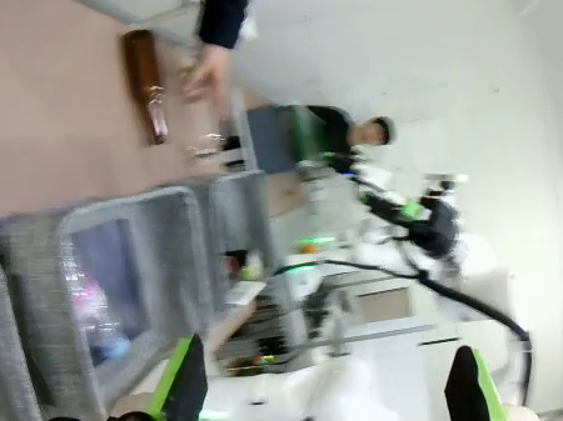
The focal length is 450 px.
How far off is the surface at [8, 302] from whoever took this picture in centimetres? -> 28 cm
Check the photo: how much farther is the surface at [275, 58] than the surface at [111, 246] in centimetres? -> 229 cm
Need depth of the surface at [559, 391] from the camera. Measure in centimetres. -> 255 cm
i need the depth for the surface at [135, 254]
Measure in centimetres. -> 62 cm
